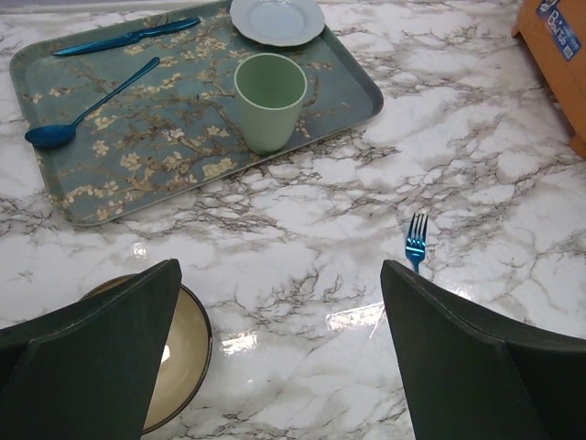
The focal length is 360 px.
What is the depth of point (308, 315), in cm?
38.6
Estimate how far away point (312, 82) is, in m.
0.529
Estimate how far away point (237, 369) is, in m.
0.355
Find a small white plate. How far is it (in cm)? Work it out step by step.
Location: (281, 23)
Endpoints: (233, 23), (324, 23)
Apparent span = 324 - 233 = 91 px
Real span ≈ 14.2 cm
Depth = focal length · real span / apparent span = 360 · 14.2 / 91 = 56.2 cm
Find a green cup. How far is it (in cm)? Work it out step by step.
Location: (269, 82)
Endpoints: (271, 54), (271, 152)
Apparent span = 152 - 54 = 98 px
Real span ≈ 11.1 cm
Depth = focal length · real span / apparent span = 360 · 11.1 / 98 = 40.8 cm
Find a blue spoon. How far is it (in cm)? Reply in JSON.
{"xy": [48, 137], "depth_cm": 42.1}
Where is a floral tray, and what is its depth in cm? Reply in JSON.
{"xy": [166, 137], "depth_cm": 46.1}
